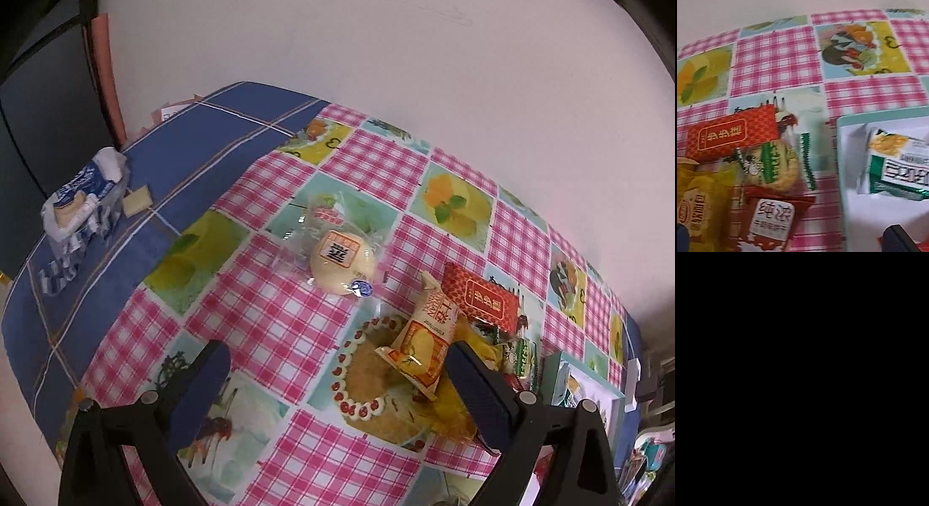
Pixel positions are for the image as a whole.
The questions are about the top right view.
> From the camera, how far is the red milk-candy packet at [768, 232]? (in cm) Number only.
18.3
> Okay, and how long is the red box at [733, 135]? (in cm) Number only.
11.2
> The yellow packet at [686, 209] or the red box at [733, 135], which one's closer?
yellow packet
